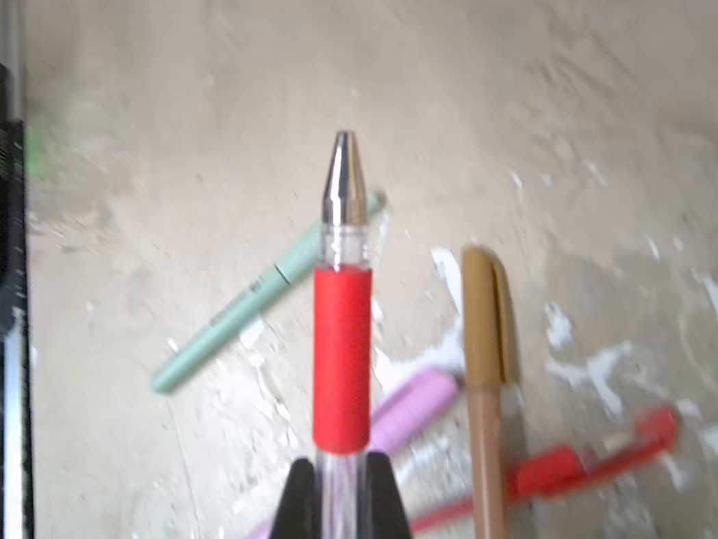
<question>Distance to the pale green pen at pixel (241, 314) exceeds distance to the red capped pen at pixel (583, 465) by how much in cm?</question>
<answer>4.4</answer>
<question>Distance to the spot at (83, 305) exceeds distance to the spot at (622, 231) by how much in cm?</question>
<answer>4.7</answer>
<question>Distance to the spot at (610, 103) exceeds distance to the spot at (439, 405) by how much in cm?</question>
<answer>3.7</answer>
